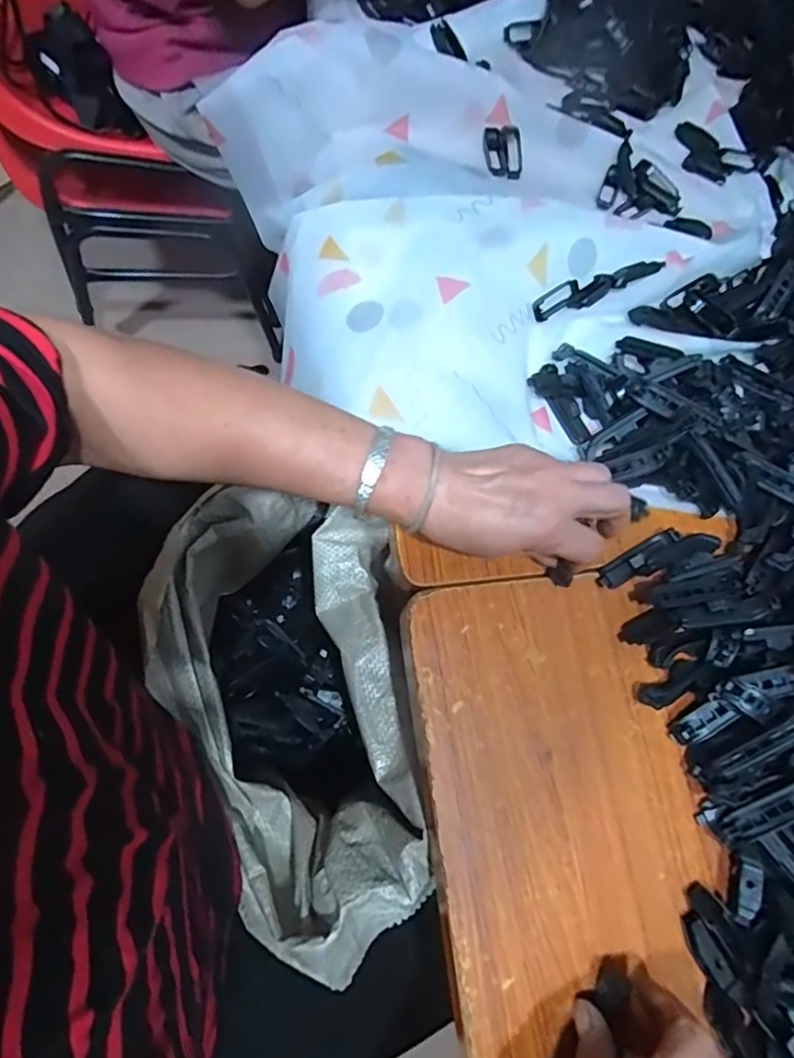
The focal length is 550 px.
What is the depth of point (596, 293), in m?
0.476
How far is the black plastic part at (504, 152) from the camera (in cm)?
53.5
